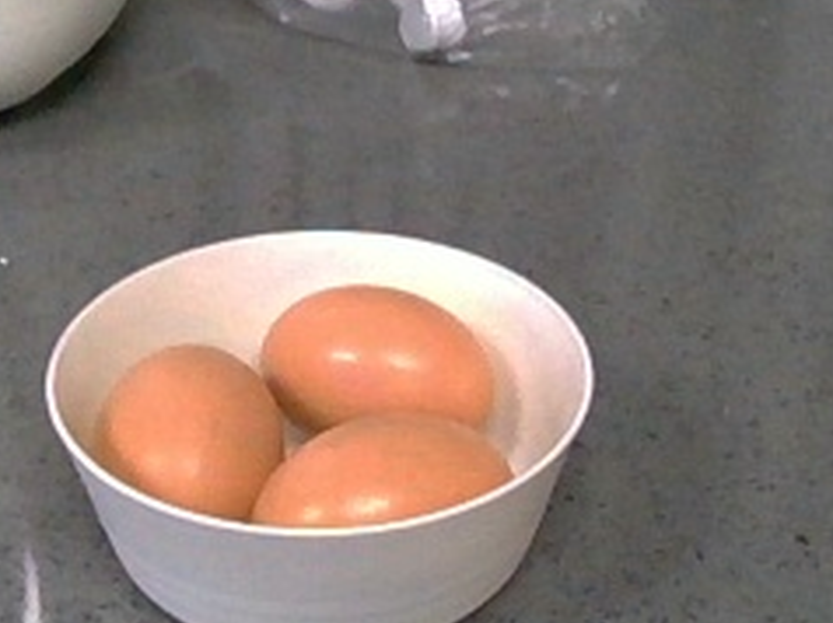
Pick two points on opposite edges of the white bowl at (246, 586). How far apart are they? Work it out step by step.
Real size: about 10.6 cm
Edges: (68, 444), (568, 444)
Size in the image = 568 - 68 = 500 px
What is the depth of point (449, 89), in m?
0.565
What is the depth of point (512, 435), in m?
0.321
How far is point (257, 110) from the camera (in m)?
0.542
